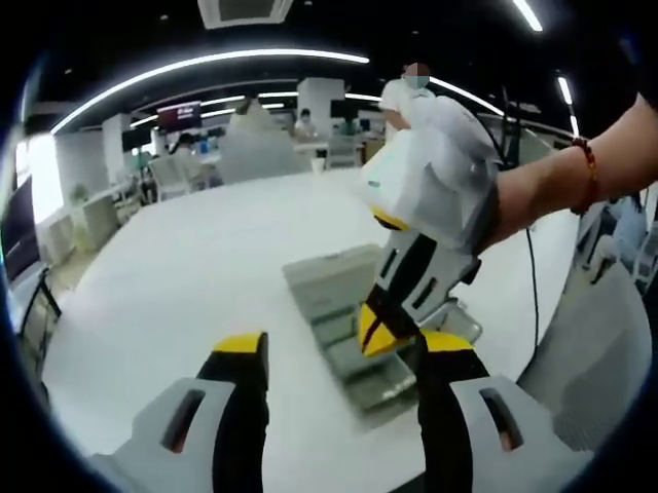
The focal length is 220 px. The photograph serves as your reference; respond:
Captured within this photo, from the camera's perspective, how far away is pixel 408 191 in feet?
0.310

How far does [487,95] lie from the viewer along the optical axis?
3214mm

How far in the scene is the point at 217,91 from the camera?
351.2 centimetres

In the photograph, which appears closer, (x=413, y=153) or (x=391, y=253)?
(x=413, y=153)

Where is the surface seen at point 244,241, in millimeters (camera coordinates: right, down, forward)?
(-216, 5, 470)

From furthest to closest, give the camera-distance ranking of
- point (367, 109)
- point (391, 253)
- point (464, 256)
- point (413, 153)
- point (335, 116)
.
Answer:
point (367, 109) > point (335, 116) > point (391, 253) > point (464, 256) > point (413, 153)

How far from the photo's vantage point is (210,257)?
1.350 feet

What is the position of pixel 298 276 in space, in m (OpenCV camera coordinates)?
(-0.058, 0.054, 0.313)

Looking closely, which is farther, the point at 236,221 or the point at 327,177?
the point at 327,177

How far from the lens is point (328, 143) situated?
2.923 m

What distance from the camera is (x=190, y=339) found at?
0.752ft

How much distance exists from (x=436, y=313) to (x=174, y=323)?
1.140 feet

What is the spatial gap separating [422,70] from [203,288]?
1.767 metres

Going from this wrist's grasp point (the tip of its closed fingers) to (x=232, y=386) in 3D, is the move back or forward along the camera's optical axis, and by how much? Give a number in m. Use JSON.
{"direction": "back", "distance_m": 0.066}

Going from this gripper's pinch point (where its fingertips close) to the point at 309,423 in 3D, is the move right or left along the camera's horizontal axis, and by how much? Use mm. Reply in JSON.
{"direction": "left", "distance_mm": 25}

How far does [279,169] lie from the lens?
1206 millimetres

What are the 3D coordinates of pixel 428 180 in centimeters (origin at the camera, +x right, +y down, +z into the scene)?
(4.1, -2.7, 9.2)

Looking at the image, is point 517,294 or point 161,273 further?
point 161,273

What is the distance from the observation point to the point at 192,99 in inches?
133.18

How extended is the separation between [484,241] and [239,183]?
118.7 cm

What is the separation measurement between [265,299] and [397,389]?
0.225 meters

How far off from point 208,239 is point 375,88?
201.04 inches

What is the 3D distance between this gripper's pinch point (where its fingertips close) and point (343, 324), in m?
0.131

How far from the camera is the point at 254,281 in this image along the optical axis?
1.142 feet

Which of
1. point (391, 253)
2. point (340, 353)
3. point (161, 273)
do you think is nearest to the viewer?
point (391, 253)

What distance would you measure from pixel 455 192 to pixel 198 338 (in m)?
0.326

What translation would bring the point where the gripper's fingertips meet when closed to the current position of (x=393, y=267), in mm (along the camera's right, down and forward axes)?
(47, -28, 47)
